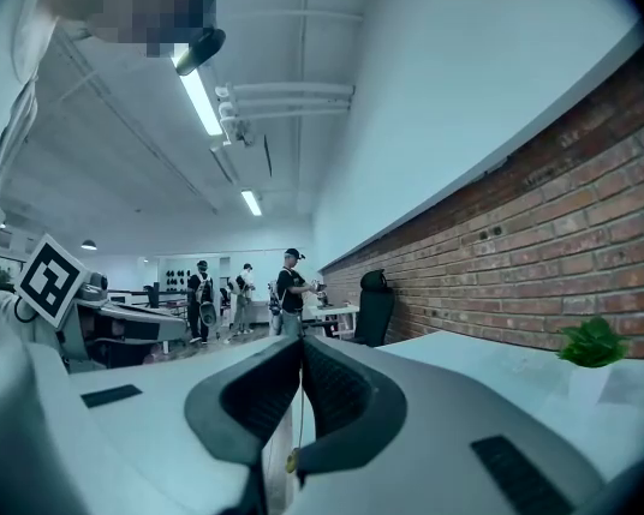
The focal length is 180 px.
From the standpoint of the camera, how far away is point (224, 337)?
3394 millimetres

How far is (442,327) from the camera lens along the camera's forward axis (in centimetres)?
88.1

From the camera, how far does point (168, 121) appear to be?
1571 mm

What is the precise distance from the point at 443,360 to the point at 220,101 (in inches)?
105.22

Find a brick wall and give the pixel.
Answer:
(597, 225)

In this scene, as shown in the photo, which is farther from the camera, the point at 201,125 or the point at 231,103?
the point at 201,125

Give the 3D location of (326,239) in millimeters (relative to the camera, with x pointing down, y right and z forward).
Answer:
(-336, 81, 3385)

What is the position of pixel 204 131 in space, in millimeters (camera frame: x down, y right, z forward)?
(-1800, -1658, 1931)

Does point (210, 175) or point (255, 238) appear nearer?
point (210, 175)

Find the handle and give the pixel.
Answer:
(292, 461)

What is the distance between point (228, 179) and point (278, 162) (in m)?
0.903

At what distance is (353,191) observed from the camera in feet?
5.800

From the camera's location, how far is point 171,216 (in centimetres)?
410.8

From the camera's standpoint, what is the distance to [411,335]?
1162mm

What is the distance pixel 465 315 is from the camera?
73.3 centimetres

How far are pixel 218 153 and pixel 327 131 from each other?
1.510 m

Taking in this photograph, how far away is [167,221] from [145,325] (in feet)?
19.208

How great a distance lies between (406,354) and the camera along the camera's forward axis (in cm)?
69.3

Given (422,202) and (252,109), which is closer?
(422,202)
